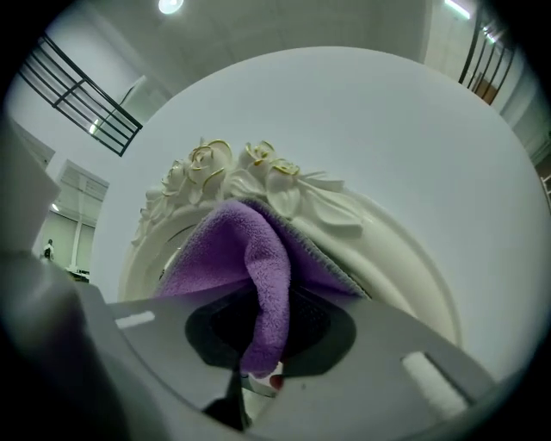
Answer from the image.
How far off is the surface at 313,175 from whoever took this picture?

Roughly 92 millimeters

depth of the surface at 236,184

Roughly 109 millimeters

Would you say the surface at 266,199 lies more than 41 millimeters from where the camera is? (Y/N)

Y

